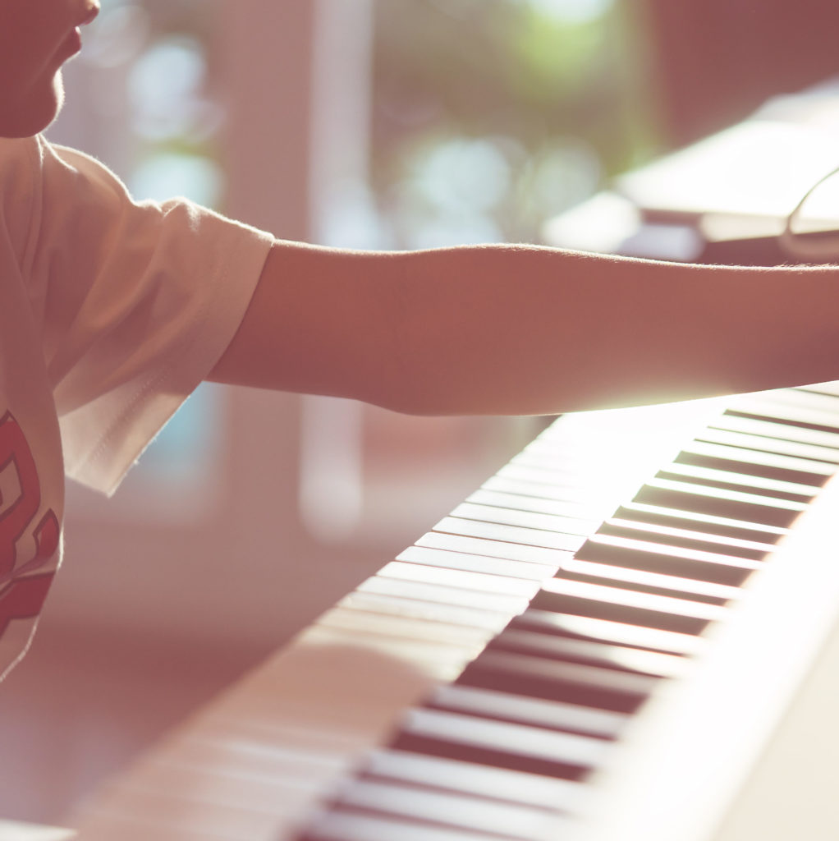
Q: How far off is the black piano key at (499, 744) from the t-shirt sleeve at (128, 305)?
1. 24.6 centimetres
2. 51.4 centimetres
3. 11.8 centimetres
4. 5.6 centimetres
A: 2.
Q: How far off is pixel (735, 706) from the white piano key at (476, 779)?
1. 11.6 centimetres
2. 21.8 centimetres
A: 1.
Q: How far off is pixel (126, 314) from pixel (685, 533)?
1. 40.5 centimetres
2. 23.8 centimetres
3. 117.0 centimetres
4. 68.8 centimetres
A: 1.
Q: At what distance from the camera does the black piano key at (499, 744) appear?
1. 74.8 centimetres
2. 361.6 centimetres
3. 164.4 centimetres
4. 34.0 centimetres
A: 1.
Q: Estimate the distance from the camera to the white piano key at (476, 779).
1. 71.9 centimetres
2. 47.7 centimetres
A: 1.
Q: between pixel (584, 227) and the t-shirt sleeve which is further from camera
1. pixel (584, 227)
2. the t-shirt sleeve
A: 1.
Q: By how much does the camera's distance to pixel (685, 533) exceed its distance to pixel (735, 706)?
1. 42.0 centimetres
2. 22.1 centimetres
3. 80.0 centimetres
4. 152.0 centimetres
A: 2.
